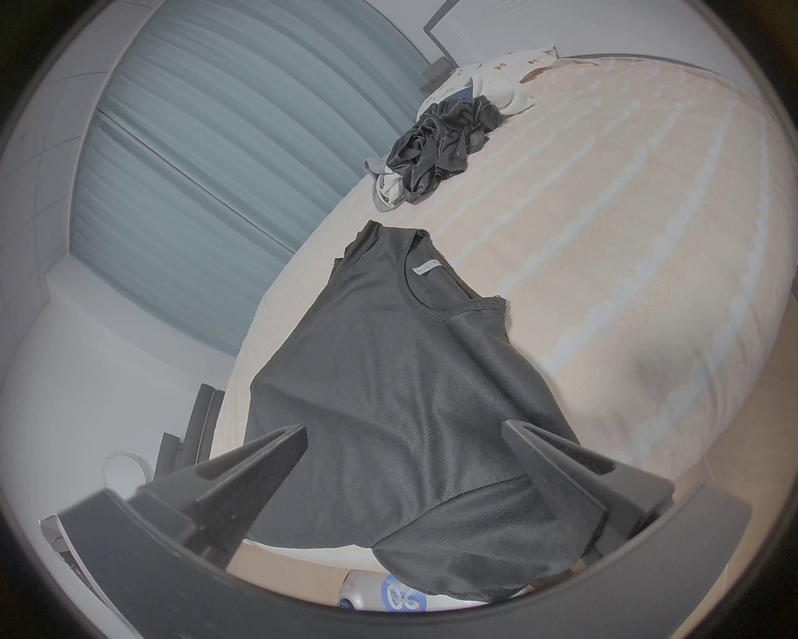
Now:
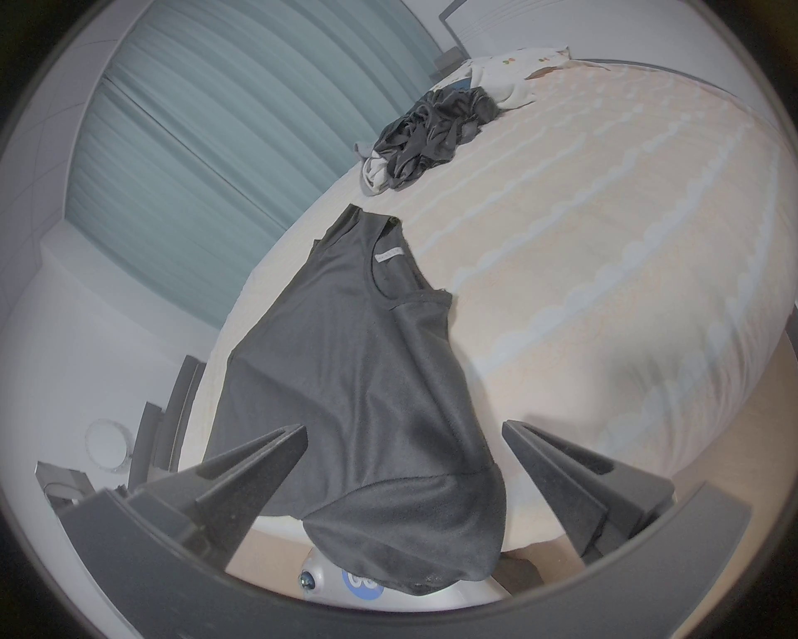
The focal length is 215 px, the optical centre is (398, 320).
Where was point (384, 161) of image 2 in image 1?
[398, 176]
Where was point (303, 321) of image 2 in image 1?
[336, 341]
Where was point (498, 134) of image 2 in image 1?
[508, 141]
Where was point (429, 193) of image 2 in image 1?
[452, 204]
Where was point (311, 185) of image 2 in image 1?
[315, 207]
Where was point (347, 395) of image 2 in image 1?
[408, 412]
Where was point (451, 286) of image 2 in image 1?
[501, 292]
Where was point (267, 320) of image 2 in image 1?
[292, 343]
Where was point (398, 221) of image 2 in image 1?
[426, 233]
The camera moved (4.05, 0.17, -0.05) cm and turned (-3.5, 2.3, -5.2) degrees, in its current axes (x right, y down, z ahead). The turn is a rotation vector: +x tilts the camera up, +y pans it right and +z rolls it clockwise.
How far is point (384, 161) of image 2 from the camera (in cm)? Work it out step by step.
In image 1: (398, 176)
Lens distortion: too large to triangulate
Depth ≈ 37.6 cm
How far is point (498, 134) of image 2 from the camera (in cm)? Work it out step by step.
In image 1: (508, 141)
Lens distortion: too large to triangulate
Depth ≈ 28.5 cm
